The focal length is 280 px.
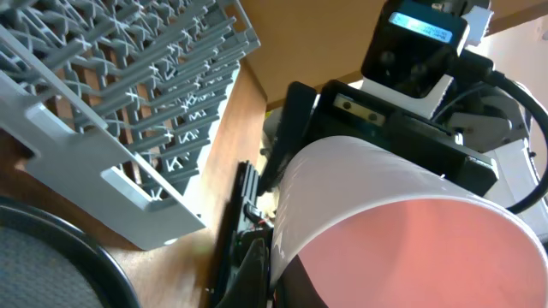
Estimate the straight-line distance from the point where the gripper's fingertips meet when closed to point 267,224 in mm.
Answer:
469

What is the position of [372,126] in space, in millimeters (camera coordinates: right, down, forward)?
(65, -19, 187)

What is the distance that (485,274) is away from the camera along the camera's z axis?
101 millimetres

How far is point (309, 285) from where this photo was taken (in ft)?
0.21

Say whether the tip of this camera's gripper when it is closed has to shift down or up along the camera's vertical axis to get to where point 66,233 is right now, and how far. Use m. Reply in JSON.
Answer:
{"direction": "down", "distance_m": 0.039}

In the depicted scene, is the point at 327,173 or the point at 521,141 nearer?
the point at 327,173

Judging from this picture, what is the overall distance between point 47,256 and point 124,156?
0.12 m

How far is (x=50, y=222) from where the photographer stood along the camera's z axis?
0.24 m

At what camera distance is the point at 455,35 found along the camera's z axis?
0.465ft

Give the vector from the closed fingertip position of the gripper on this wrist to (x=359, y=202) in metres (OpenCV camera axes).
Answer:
(0.023, -0.021, -0.024)

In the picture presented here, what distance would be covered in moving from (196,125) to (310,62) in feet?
1.65

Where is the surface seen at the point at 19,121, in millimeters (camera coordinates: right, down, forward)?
(-197, -25, 213)

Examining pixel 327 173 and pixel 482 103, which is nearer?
pixel 327 173

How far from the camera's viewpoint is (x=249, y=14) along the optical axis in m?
0.73

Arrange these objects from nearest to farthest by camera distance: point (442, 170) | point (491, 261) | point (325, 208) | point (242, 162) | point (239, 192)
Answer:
1. point (325, 208)
2. point (491, 261)
3. point (442, 170)
4. point (239, 192)
5. point (242, 162)

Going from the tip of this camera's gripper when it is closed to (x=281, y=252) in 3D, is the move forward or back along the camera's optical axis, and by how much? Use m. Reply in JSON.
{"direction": "back", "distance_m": 0.020}

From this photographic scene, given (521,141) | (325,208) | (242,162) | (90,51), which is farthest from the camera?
(242,162)

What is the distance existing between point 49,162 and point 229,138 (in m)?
0.38

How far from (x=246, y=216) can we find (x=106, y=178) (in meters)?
0.30

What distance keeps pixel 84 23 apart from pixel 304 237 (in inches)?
15.28

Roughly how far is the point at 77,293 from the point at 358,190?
0.984ft

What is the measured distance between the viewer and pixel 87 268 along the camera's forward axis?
268 millimetres

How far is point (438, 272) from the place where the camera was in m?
0.12

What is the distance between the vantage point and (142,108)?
394 mm

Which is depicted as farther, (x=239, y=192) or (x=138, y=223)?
(x=239, y=192)

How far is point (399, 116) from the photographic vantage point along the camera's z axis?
0.18 m

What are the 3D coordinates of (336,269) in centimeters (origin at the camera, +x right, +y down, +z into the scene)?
(2.8, 5.2, 12.6)
